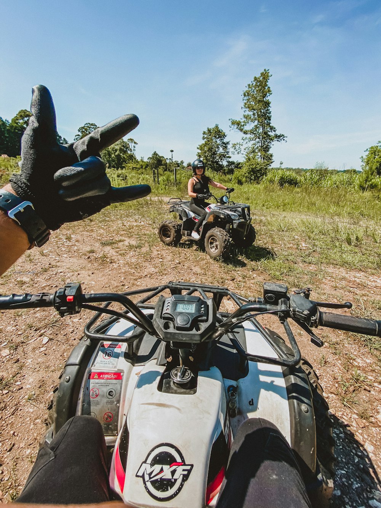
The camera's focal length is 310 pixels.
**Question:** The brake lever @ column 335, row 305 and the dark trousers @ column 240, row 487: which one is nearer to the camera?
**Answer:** The dark trousers is closer to the camera.

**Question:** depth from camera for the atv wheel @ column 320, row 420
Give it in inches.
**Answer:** Looks like 35.3 in.

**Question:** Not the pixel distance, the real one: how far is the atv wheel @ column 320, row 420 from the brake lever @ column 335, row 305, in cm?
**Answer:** Roughly 34.9 cm in a straight line.

